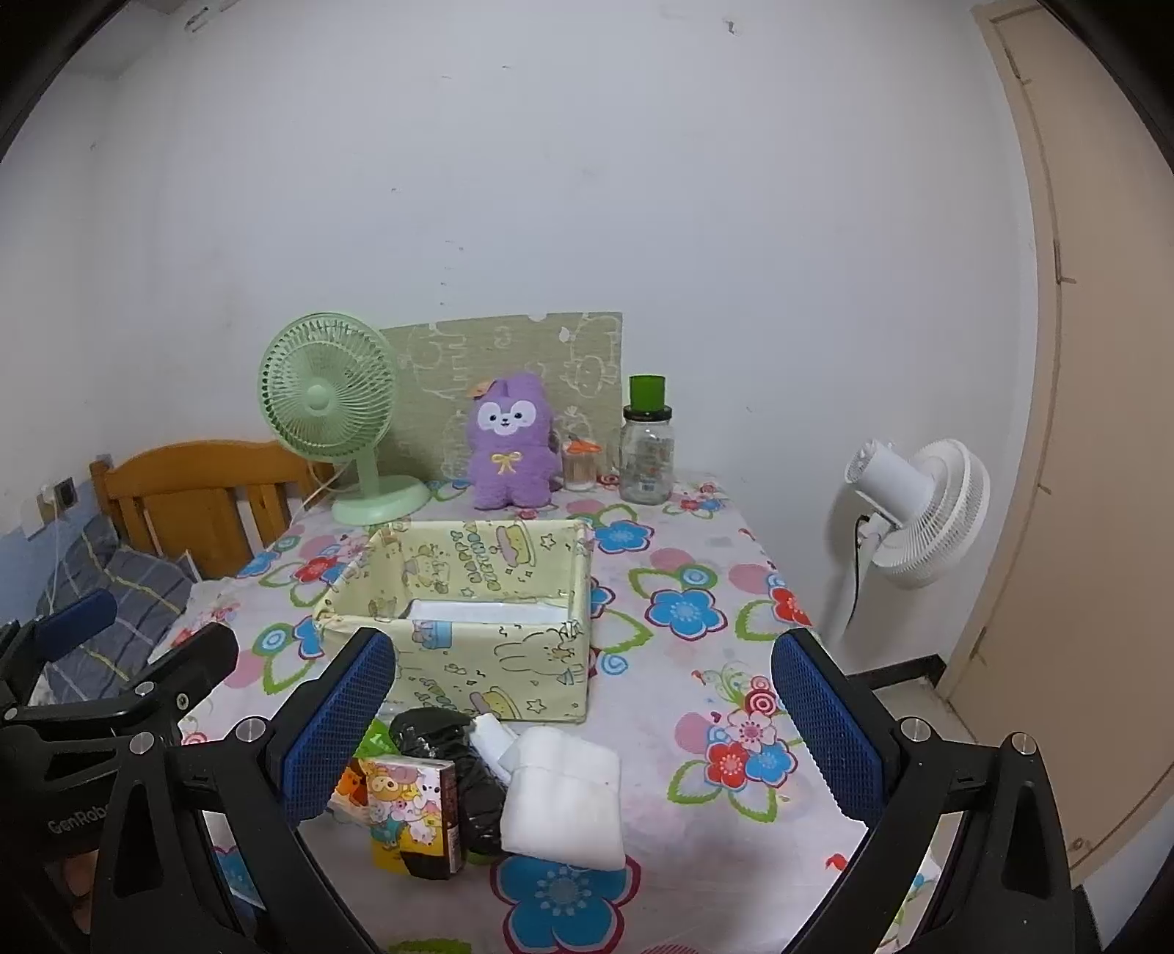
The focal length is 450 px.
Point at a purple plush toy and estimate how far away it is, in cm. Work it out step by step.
Location: (511, 445)
Endpoints: (469, 442), (551, 440)
Size in the image = sqrt((551 - 469)^2 + (442 - 440)^2) = 82 px
Actual size: about 12.6 cm
Distance = focal length * actual size / size in the image = 450 * 12.6 / 82 = 69.1 cm
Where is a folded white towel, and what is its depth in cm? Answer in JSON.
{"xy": [566, 800], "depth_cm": 21.9}
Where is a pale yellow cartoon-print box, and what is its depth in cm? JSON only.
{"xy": [470, 624], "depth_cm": 27.4}
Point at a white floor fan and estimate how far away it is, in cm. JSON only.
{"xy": [921, 511], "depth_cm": 61.6}
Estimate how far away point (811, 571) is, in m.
0.898
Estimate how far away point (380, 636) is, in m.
0.099
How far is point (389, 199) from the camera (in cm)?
60.2
